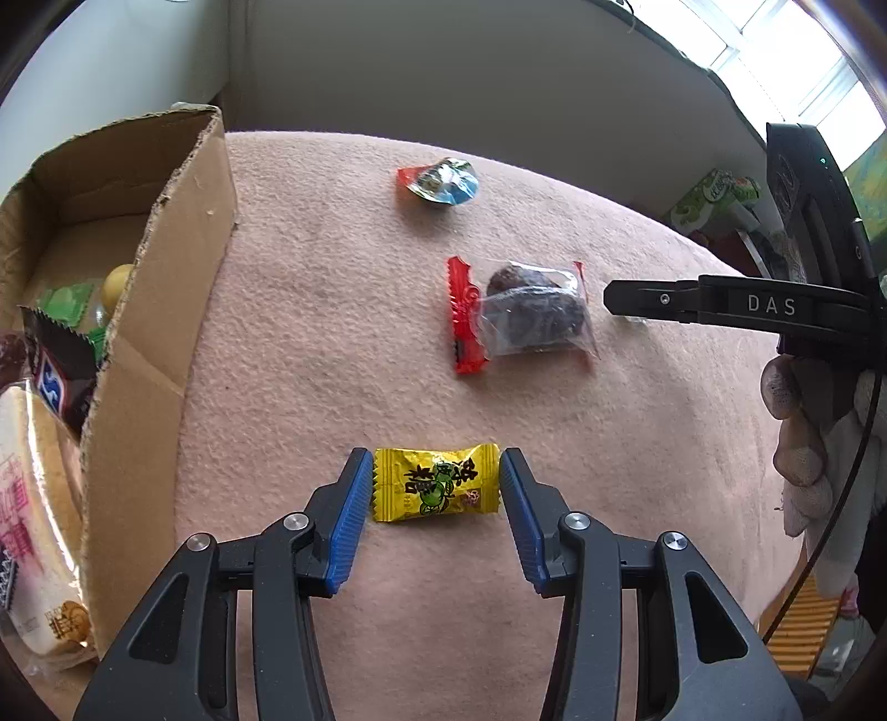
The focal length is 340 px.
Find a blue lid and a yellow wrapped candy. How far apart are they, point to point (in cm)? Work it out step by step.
Blue lid: pixel (444, 181), depth ~ 16.0 cm
Yellow wrapped candy: pixel (436, 483), depth ~ 11.9 cm
Difference in the image plane ~ 14.0 cm
Depth difference = 16.0 - 11.9 = 4.1 cm
Total distance = sqrt(difference in the image plane**2 + depth difference**2) = sqrt(14.0**2 + 4.1**2) = 14.6 cm
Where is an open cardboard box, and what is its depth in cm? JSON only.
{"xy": [161, 311], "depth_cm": 7.9}
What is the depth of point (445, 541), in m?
0.120
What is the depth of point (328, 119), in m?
0.506
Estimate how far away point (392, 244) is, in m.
0.159
